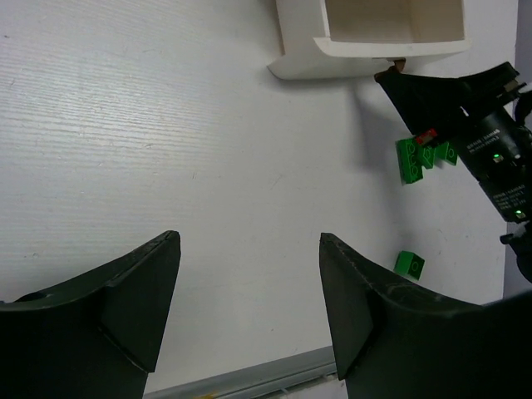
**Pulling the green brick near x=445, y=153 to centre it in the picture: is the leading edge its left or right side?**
left

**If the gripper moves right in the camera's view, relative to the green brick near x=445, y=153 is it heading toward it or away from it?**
toward it

